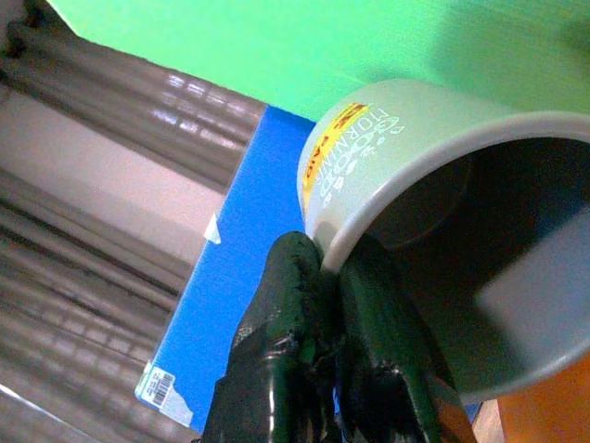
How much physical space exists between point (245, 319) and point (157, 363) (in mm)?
388

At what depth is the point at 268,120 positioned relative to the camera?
392 mm

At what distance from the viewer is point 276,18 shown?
225 millimetres

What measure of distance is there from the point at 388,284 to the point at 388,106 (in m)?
0.061

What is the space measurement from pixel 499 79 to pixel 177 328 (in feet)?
1.173

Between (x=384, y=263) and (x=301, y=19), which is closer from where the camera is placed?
(x=384, y=263)

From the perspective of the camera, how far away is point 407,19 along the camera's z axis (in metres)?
0.184

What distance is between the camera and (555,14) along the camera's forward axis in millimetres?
149

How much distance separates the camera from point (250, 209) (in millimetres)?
385

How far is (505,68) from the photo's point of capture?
187 millimetres

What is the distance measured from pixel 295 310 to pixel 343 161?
50 millimetres

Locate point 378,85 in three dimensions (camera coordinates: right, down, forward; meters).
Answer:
(0.031, -0.051, 0.140)

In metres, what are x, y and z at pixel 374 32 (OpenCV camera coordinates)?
(0.043, -0.103, 0.202)

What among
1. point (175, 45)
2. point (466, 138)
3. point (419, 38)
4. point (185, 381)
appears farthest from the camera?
point (185, 381)

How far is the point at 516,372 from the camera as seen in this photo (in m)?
0.098

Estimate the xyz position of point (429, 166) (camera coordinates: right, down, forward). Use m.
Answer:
(0.024, -0.010, 0.067)

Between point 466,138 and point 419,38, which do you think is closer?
point 466,138

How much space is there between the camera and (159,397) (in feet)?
1.313

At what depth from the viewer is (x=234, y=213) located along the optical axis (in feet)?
1.277

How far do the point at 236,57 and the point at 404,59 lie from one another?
13.9 cm

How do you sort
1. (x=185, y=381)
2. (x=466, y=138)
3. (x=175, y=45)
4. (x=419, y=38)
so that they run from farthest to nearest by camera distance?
(x=185, y=381)
(x=175, y=45)
(x=419, y=38)
(x=466, y=138)

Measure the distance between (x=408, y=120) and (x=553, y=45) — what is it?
123 millimetres

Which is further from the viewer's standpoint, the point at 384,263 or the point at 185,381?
the point at 185,381
